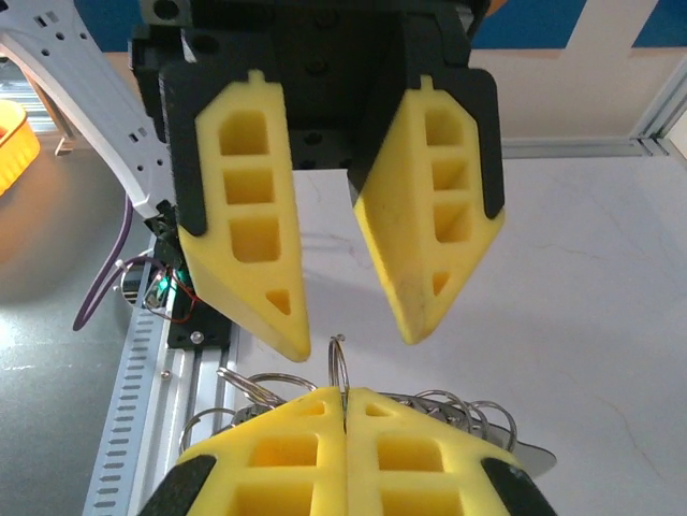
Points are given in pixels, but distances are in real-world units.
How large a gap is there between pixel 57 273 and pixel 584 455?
63.5 cm

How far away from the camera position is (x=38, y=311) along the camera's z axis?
49.1cm

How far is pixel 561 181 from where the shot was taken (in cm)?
66.4

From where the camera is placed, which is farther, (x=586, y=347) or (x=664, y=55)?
(x=664, y=55)

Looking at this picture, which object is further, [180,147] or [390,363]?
[390,363]

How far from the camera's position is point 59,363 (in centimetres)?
45.6

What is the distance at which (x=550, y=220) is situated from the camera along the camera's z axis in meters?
0.61

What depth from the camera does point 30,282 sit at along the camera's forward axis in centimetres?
51.4

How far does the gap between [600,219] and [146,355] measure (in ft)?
2.09

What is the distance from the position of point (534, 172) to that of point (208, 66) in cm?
67.7

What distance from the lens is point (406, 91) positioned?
0.10 meters

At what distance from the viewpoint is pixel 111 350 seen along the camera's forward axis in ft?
1.53

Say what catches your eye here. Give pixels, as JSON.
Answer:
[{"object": "keyring", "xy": [338, 360]}]

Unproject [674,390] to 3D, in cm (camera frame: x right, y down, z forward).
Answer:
(37.2, 14.8, 46.6)

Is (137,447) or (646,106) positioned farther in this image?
(646,106)

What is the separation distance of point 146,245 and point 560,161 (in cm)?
64.9

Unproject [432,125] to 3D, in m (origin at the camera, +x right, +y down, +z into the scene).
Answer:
(0.024, -0.034, 0.109)

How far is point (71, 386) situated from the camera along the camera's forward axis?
1.448 ft
